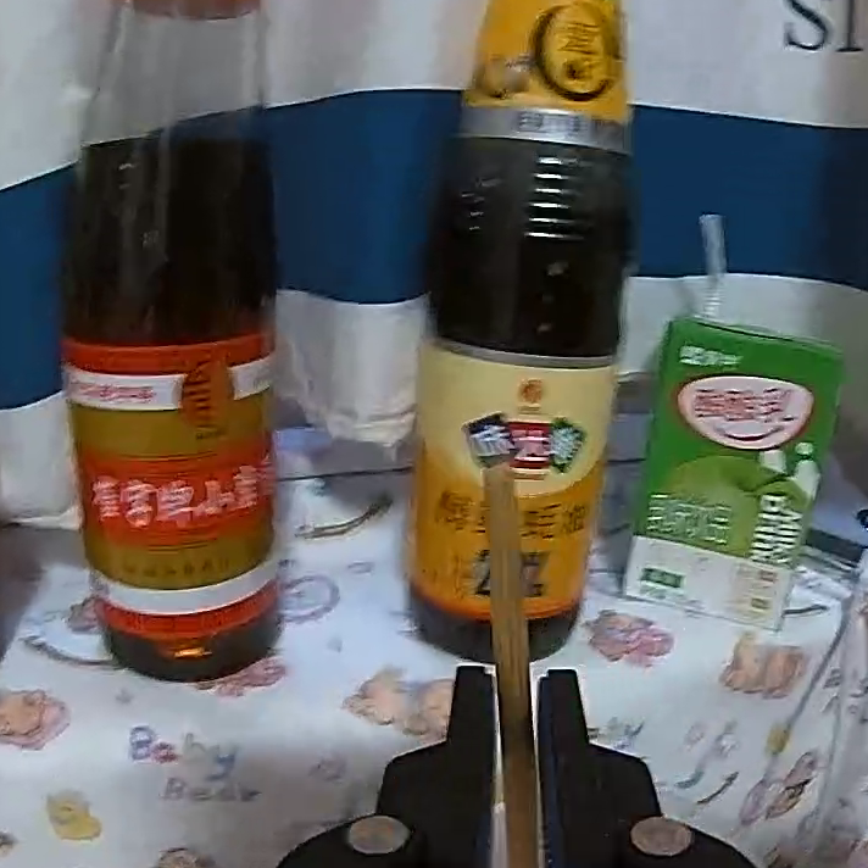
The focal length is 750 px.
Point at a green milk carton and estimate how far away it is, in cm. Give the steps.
Pixel: (743, 405)
Endpoints: (646, 455), (816, 490)
Span in pixels = √((816 - 646)² + (490 - 455)²) = 174 px
Physical span ≈ 6.3 cm
Distance = focal length × physical span / span in pixels = 750 × 6.3 / 174 = 27.2 cm
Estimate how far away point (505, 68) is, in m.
0.177
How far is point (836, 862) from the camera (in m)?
0.322
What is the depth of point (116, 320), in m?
0.167
